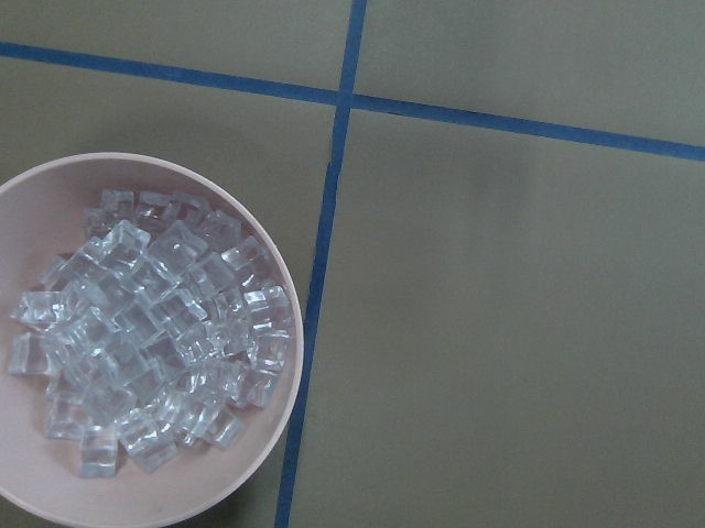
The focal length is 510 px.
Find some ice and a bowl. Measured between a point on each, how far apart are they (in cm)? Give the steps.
Ice: at (99, 440), depth ≈ 31.3 cm
Bowl: at (45, 200), depth ≈ 29.1 cm
Difference in the image plane ≈ 14.7 cm
Depth difference = 31.3 - 29.1 = 2.2 cm
Distance = √(difference in the image plane² + depth difference²) = √(14.7² + 2.2²) = 14.9 cm
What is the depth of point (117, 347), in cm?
31.1
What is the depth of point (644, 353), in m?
0.368
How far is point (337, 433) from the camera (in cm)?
36.8
